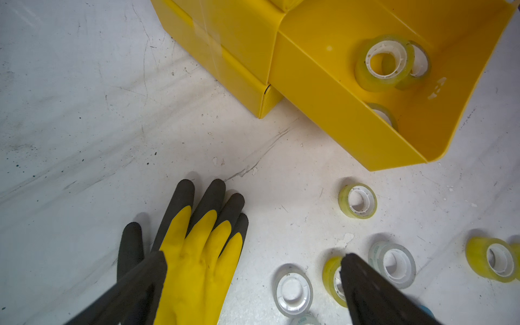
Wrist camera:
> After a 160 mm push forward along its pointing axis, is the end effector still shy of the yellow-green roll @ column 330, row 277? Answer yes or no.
no
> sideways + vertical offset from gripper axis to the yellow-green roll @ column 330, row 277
right 87 mm, down 122 mm
